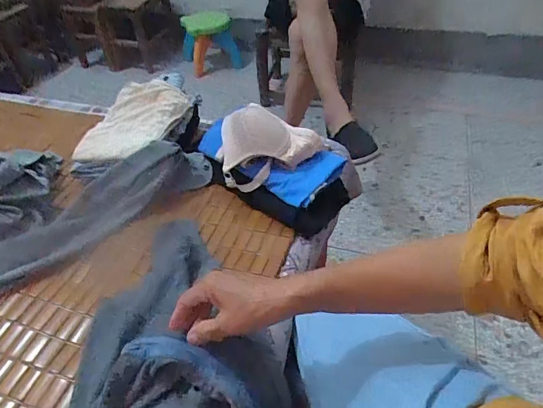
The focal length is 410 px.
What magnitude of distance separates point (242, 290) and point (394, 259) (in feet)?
0.486

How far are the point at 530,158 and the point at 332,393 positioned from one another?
149.1 centimetres

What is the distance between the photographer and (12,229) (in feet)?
2.125

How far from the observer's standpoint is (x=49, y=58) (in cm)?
231.6

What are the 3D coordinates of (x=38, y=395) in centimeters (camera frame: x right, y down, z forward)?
(-28.9, 23.7, 51.0)

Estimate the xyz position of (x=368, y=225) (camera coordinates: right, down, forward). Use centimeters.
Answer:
(30.4, 6.8, 129.1)

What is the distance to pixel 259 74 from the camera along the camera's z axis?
6.607 feet

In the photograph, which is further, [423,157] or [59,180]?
[423,157]

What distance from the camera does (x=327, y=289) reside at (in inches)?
15.23

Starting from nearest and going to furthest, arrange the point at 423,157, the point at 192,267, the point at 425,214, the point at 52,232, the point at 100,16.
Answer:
the point at 192,267 < the point at 52,232 < the point at 425,214 < the point at 423,157 < the point at 100,16

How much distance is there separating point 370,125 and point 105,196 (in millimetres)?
1107

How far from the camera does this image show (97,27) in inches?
85.76

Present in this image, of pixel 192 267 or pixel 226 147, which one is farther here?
pixel 226 147

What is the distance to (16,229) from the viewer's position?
25.54 inches

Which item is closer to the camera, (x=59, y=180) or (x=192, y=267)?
(x=192, y=267)

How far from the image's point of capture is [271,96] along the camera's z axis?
190.4cm

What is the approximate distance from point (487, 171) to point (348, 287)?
4.383 ft

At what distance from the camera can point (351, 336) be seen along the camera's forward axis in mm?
487

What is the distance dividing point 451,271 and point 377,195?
3.470 feet

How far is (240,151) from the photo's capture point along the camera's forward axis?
0.679 meters

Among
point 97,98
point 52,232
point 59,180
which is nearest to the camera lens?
point 52,232

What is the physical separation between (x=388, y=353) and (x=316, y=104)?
1.363m

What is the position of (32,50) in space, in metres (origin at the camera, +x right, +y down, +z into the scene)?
(-1.337, -0.858, 2.305)
